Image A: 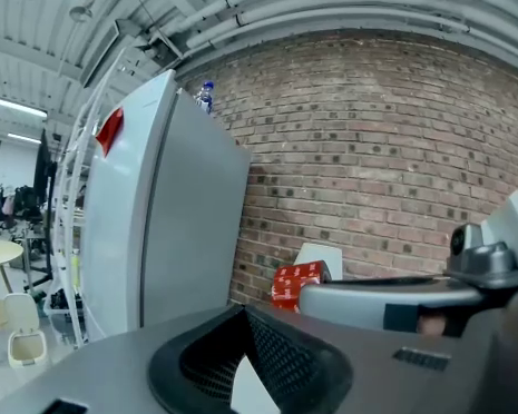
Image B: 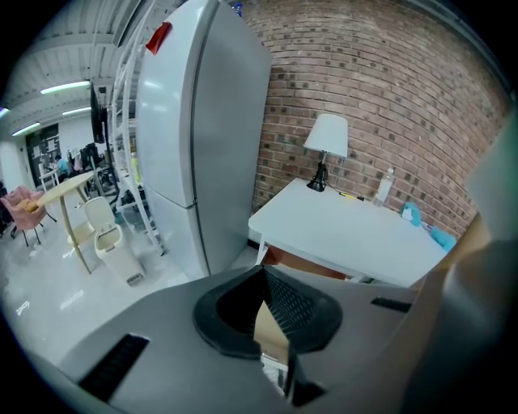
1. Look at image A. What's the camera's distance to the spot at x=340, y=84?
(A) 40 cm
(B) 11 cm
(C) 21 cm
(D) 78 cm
D
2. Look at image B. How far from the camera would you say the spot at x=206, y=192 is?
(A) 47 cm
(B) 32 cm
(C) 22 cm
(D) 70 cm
A
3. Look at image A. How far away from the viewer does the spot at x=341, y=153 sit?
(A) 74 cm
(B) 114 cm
A
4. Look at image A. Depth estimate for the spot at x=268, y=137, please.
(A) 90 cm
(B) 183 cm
A
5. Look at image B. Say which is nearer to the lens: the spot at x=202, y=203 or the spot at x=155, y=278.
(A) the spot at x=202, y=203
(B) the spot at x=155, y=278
A
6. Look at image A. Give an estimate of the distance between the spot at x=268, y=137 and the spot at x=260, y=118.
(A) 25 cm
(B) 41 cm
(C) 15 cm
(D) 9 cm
C
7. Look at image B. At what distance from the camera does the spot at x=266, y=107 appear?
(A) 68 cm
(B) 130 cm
A
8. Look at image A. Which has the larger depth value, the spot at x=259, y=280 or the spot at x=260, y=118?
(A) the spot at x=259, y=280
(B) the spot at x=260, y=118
B
